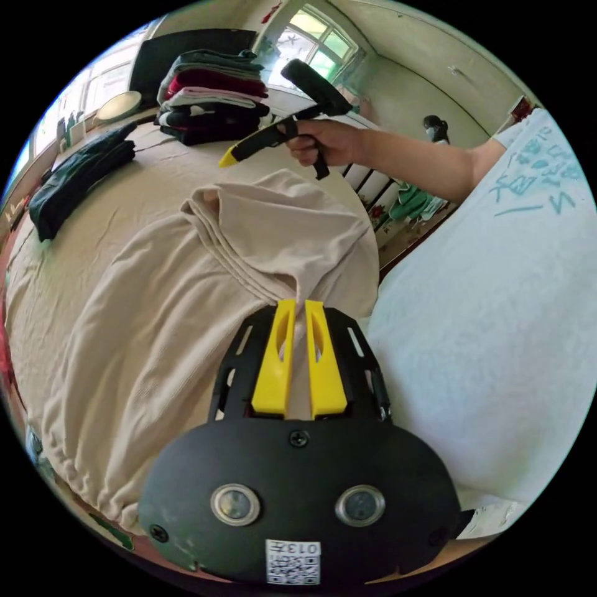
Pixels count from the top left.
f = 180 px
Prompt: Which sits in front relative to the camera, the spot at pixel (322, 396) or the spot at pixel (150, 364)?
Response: the spot at pixel (322, 396)

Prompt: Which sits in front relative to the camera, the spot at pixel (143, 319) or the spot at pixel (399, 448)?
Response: the spot at pixel (399, 448)

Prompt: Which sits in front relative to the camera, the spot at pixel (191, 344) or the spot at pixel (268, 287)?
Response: the spot at pixel (191, 344)

